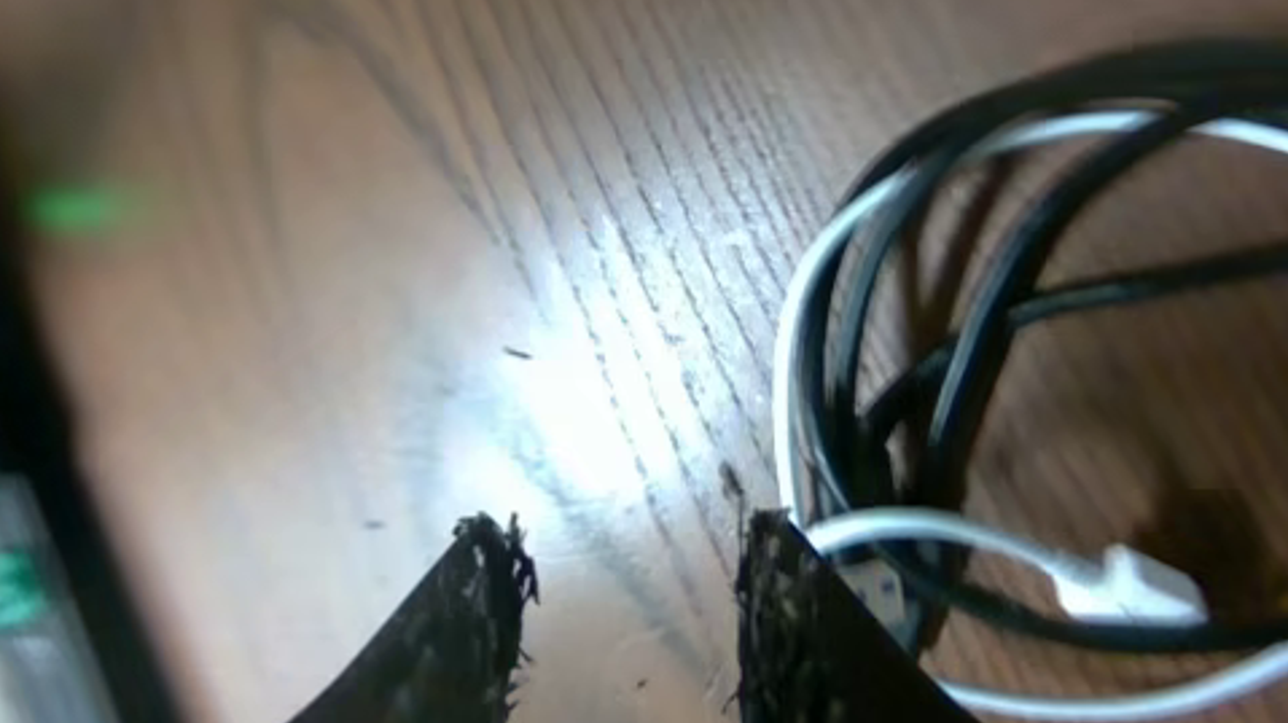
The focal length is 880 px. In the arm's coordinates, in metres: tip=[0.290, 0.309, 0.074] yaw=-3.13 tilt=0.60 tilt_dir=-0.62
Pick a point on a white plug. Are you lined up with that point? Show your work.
White plug: pixel (1144, 592)
Where the gripper would land if it went straight down: (795, 448)
Error right in the picture ~ 0.054 m
Error up in the picture ~ -0.013 m
Picture right, in the arm's axes = (cos(yaw), sin(yaw)) = (cos(-3.13), sin(-3.13)) = (-1.000, -0.012)
Picture up, in the arm's axes = (-sin(yaw), cos(yaw)) = (0.012, -1.000)
Move = error right * picture right + error up * picture up = 0.054 * (-1.000, -0.012) + (-0.013) * (0.012, -1.000) = (-0.054, 0.012) m
Target = tip + move = (0.290, 0.309) + (-0.054, 0.012) = (0.236, 0.321) m
Length of the move = sqrt((-0.054)**2 + 0.012**2) = 0.055 m
Lined up (within 0.02 m)? 0.055 >= 0.02, so no
